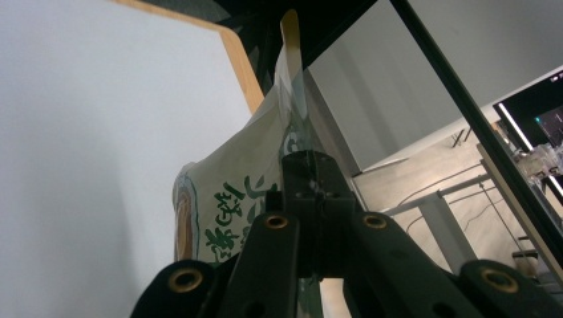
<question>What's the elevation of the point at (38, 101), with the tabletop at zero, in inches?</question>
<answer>0.0 inches</answer>
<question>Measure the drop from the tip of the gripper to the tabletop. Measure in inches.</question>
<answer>8.3 inches</answer>
